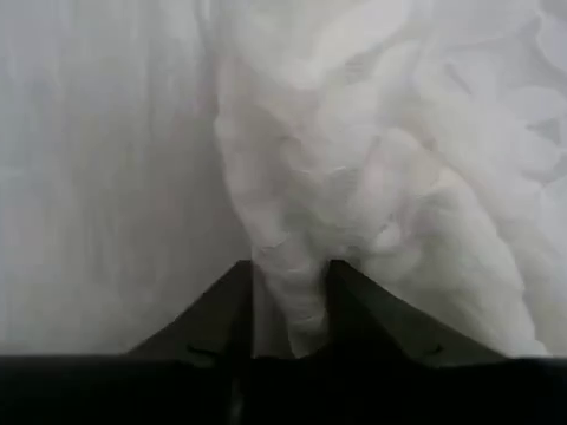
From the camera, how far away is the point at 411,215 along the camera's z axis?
4.68 inches

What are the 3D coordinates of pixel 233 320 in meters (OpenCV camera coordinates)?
(-0.009, 0.019, 0.068)

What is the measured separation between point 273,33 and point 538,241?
10.4 centimetres

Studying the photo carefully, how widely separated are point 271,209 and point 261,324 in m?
0.037

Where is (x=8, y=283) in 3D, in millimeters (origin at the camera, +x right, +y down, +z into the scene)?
(-84, 22, 109)

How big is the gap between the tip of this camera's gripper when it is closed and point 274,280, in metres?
0.011

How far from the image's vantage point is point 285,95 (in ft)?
0.361

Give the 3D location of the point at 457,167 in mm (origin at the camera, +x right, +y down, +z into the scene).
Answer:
(53, -14, 121)

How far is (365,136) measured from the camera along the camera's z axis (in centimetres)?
11.4

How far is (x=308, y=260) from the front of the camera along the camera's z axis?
118mm

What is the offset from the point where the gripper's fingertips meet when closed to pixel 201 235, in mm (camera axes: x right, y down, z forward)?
(-27, -12, 5)

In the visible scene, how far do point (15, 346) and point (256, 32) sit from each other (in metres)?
0.122

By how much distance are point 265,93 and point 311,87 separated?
0.52 inches

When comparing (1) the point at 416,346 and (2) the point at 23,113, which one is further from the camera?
(2) the point at 23,113

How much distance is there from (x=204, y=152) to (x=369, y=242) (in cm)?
5.6

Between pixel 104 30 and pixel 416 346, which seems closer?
pixel 416 346

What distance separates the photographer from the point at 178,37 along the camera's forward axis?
102 millimetres

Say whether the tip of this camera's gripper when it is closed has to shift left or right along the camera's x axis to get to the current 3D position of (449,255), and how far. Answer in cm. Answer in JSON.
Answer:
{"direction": "right", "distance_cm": 4.9}

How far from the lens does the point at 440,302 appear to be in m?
0.123

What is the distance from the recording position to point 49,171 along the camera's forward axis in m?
0.104

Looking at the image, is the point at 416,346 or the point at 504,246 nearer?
the point at 416,346

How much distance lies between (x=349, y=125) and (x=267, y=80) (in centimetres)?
2.7

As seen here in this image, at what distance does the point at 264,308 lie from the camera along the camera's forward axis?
121mm

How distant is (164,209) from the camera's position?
0.110 m
